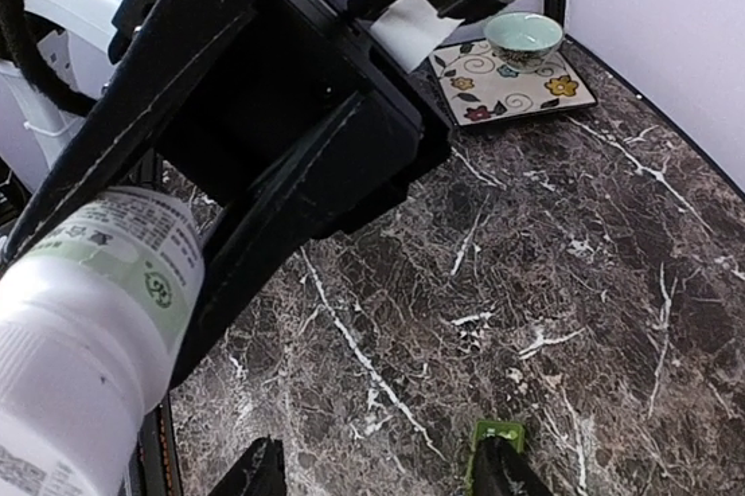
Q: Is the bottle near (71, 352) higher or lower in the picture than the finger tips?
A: Higher.
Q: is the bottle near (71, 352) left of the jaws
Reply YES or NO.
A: YES.
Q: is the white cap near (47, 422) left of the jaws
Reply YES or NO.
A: YES.
